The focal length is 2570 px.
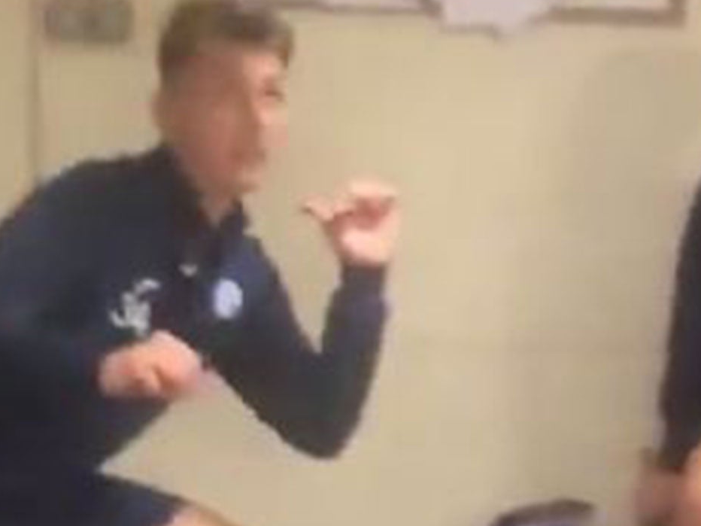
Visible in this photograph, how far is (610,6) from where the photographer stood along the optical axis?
377cm

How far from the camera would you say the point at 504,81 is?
3.79m

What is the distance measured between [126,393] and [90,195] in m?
0.27

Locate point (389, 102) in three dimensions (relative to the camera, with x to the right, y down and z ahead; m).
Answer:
(0.06, -0.24, 3.80)

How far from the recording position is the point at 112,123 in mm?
3806

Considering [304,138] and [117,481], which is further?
[304,138]

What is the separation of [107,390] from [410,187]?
46.3 inches

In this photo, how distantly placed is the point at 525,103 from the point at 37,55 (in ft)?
2.37

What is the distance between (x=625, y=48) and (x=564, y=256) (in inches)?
12.7

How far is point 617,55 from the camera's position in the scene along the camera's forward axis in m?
3.78

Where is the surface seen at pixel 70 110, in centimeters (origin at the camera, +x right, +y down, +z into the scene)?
(-41, -23, 381)

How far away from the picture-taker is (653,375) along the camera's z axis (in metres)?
3.87

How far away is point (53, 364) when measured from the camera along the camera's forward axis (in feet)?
9.08

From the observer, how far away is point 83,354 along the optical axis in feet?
9.08

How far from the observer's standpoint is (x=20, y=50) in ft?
12.5

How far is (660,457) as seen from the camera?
12.0 feet

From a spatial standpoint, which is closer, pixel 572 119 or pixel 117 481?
pixel 117 481

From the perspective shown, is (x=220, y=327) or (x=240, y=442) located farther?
(x=240, y=442)

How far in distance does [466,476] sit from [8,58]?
93 cm

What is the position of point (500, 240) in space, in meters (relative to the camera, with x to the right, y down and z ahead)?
(0.22, -0.03, 3.84)

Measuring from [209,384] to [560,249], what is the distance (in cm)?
56
